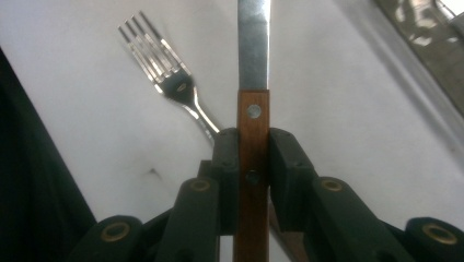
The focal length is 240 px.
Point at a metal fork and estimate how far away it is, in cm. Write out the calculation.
Position in the image: (167, 73)
Edge pixels: (157, 91), (187, 68)
Span in the image = sqrt((187 - 157)**2 + (91 - 68)**2) = 38 px
Real span ~ 2.5 cm
Depth = focal length * real span / span in the image = 240 * 2.5 / 38 = 15.8 cm
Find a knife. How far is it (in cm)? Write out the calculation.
Position in the image: (252, 236)
Edge pixels: (239, 130), (269, 131)
Span in the image = sqrt((269 - 239)**2 + (131 - 130)**2) = 30 px
Real span ~ 1.1 cm
Depth = focal length * real span / span in the image = 240 * 1.1 / 30 = 8.8 cm
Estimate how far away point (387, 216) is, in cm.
15.2
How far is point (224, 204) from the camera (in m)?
0.071
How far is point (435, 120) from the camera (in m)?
0.163
